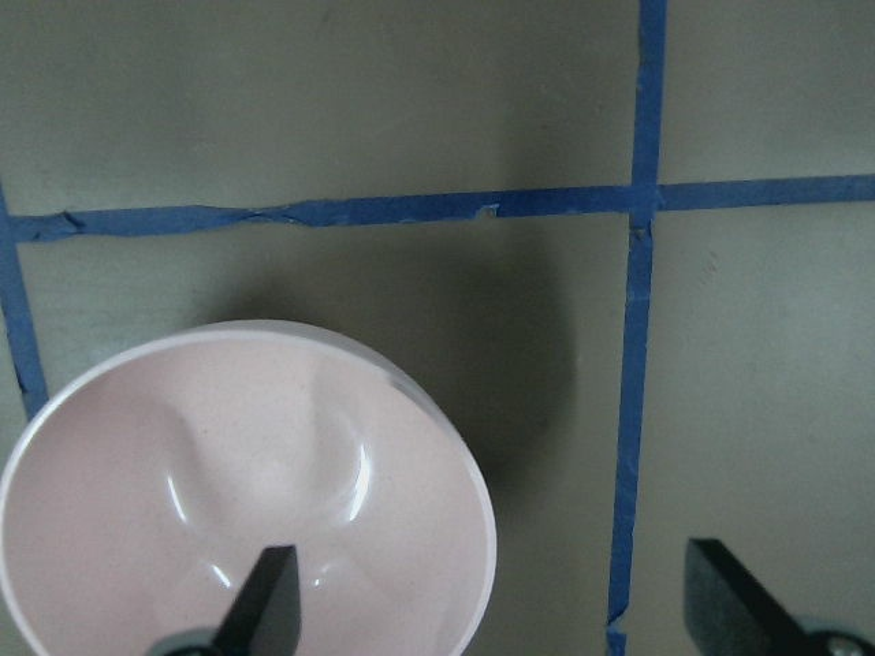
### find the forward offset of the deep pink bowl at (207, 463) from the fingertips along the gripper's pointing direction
9.4cm

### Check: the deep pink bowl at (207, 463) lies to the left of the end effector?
yes

